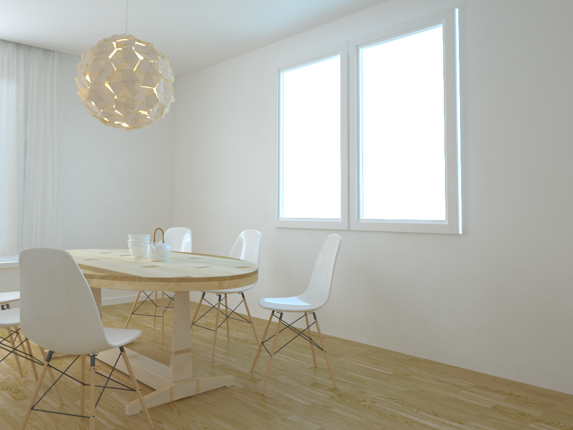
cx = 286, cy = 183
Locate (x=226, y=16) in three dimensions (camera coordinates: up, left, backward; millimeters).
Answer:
(1423, 512, -4217)

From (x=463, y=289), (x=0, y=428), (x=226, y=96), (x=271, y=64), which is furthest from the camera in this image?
(x=226, y=96)

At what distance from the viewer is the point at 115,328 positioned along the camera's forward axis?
243 cm

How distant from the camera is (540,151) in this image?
9.94ft

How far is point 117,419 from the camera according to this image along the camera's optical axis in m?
2.49

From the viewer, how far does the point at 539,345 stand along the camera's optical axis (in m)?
2.99

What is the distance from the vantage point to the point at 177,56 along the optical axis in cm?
531

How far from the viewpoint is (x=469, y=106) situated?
3376mm

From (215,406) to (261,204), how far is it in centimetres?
247

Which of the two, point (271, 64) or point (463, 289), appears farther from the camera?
point (271, 64)

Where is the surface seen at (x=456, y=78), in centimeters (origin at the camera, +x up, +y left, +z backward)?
(73, -118, -343)

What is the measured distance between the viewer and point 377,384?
3.01 meters

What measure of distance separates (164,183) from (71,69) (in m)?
1.65

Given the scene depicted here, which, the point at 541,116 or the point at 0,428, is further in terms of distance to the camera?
the point at 541,116

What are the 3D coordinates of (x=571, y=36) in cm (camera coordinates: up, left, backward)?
(87, -169, -293)

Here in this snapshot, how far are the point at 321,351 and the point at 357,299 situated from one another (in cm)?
53

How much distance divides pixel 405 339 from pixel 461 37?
7.23 ft

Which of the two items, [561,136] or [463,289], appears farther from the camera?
[463,289]

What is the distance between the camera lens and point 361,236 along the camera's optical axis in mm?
4002

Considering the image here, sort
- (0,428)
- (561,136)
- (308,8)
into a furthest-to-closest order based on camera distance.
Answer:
(308,8), (561,136), (0,428)

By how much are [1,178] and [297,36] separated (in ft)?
10.3

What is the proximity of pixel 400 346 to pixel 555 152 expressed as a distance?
175cm

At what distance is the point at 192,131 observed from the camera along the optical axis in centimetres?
590
